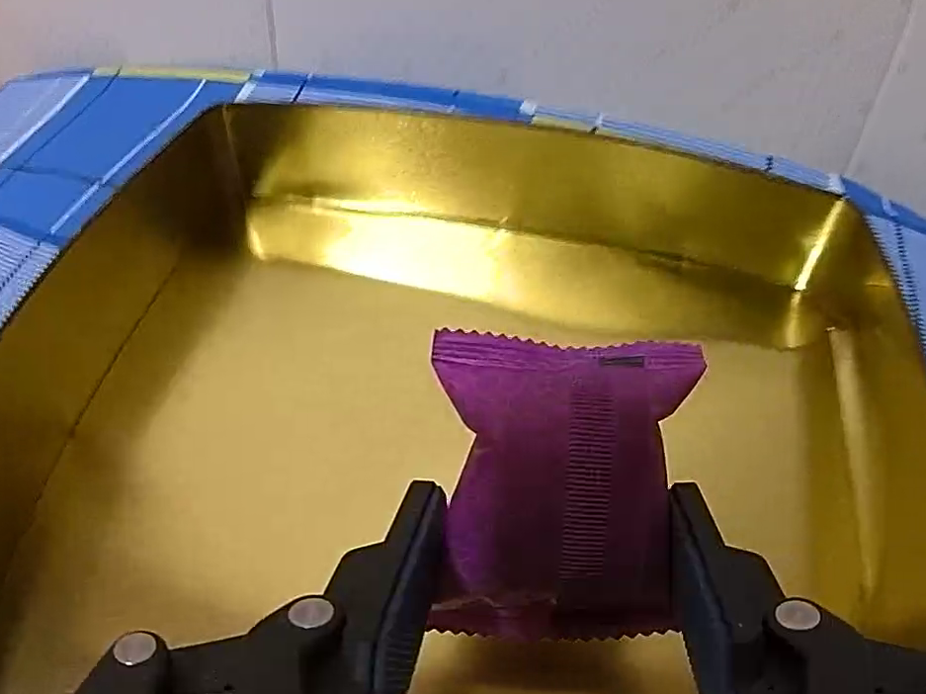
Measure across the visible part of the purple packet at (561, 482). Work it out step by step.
Physical span ≈ 5.8 cm
Opposite edges: (553, 637), (569, 348)
Apparent span = √((569 - 553)² + (637 - 348)²) = 289 px
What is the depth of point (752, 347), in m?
0.224
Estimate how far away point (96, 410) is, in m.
0.164
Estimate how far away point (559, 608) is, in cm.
10.5
